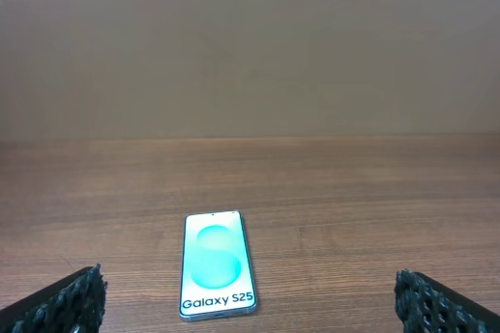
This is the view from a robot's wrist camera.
Question: Depth estimate for the phone, please. Give it in inches.
Answer: It's about 11.3 inches away.

Question: Not the length, the width: how wide is the phone in inches?
Answer: Roughly 2.7 inches.

